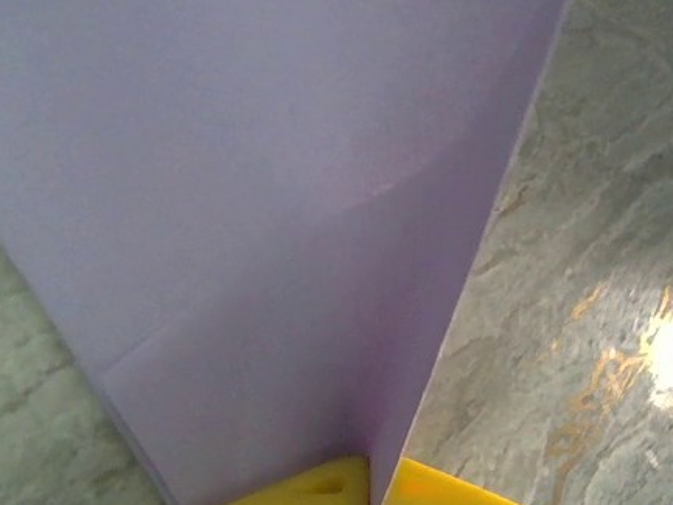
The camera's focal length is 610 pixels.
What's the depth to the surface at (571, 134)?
4.6in
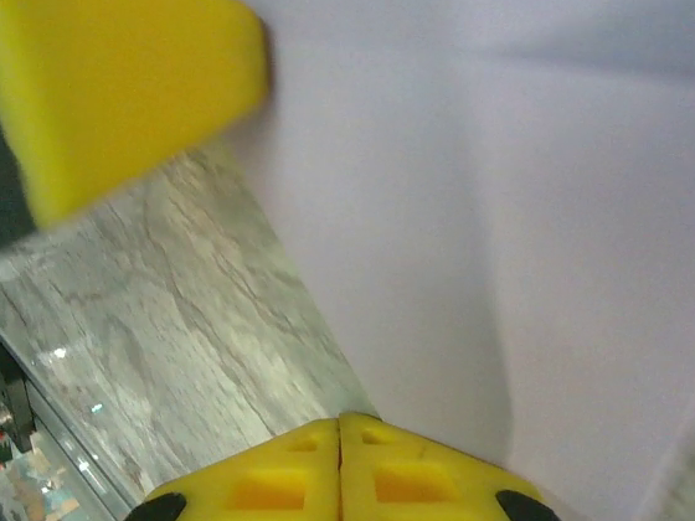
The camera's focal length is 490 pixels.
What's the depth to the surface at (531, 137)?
2.2in
